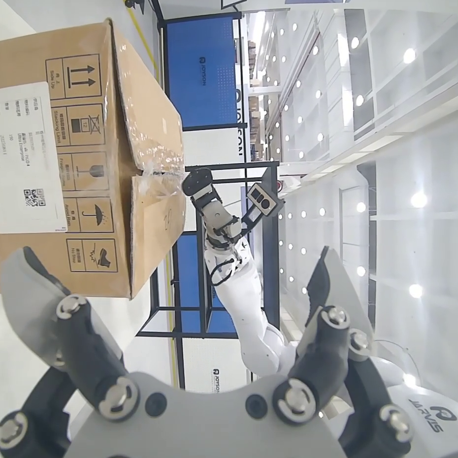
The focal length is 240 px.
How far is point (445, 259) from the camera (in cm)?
350.6
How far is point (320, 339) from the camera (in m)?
0.070
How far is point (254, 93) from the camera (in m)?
4.918
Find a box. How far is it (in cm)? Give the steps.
Location: (53, 162)
Edge pixels: (57, 30), (88, 295)
Size in pixels = sqrt((88 - 57)^2 + (295 - 30)^2) = 267 px
Actual size: about 23.2 cm
Depth = focal length * actual size / size in pixels = 240 * 23.2 / 267 = 20.9 cm
